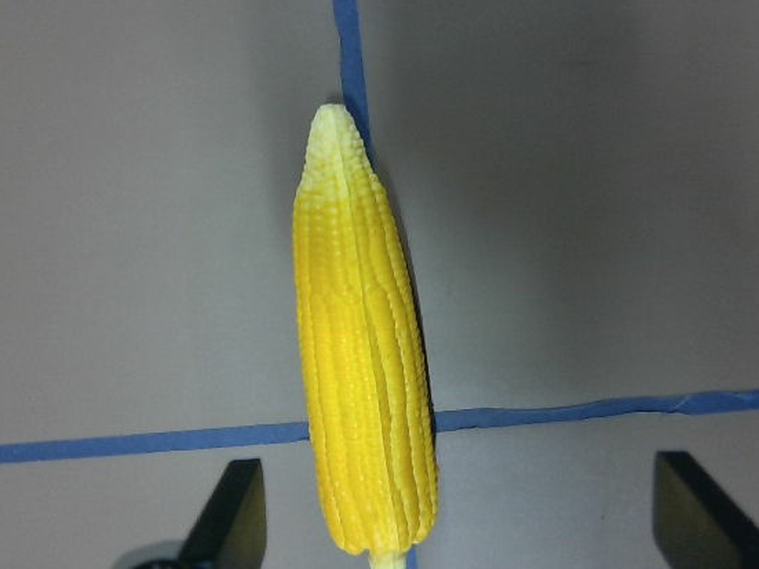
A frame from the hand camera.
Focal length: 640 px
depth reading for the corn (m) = 0.248
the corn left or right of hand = left
